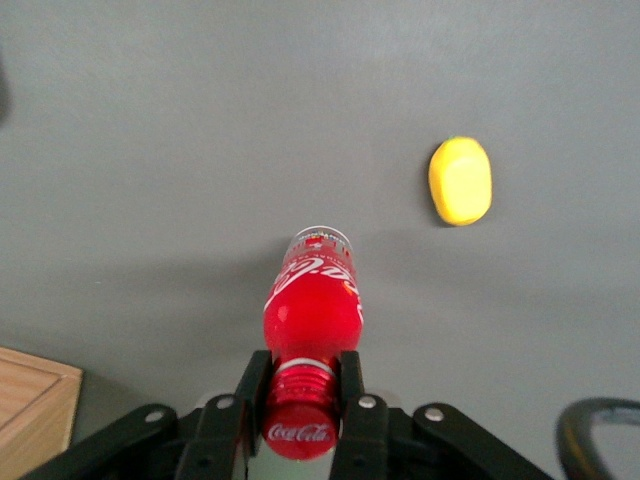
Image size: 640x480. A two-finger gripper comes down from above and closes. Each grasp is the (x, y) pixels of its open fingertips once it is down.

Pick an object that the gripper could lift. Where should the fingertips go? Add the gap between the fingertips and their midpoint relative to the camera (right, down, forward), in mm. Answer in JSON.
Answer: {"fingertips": [[421, 213], [492, 152]], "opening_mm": 87, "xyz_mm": [128, -55, 373]}

